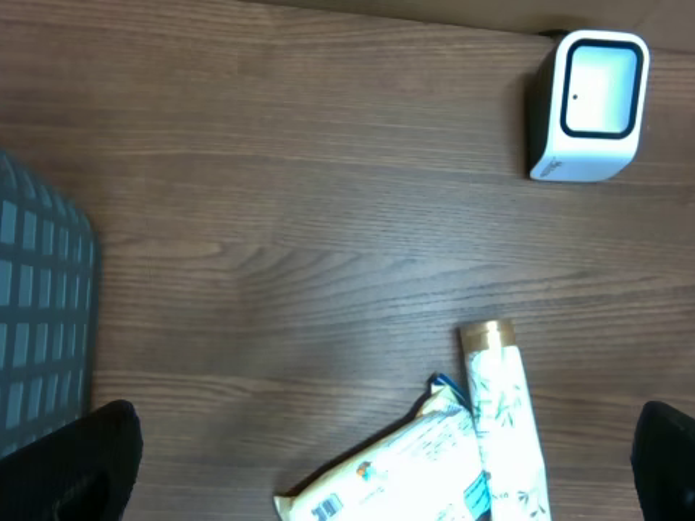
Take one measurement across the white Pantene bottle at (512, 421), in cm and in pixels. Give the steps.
Physical size ≈ 5.0 cm
Edge pixels: (477, 428), (534, 418)
Size in pixels = √((534 − 477)² + (428 − 418)²) = 58 px
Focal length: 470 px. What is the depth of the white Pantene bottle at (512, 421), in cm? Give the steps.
Depth = focal length × physical size ÷ size in pixels = 470 × 5.0 ÷ 58 = 40.5 cm
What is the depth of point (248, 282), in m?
0.446
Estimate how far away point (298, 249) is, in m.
0.454
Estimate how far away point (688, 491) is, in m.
0.078
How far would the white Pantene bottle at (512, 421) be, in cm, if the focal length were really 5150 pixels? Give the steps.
Depth = focal length × physical size ÷ size in pixels = 5150 × 5.0 ÷ 58 = 444.0 cm
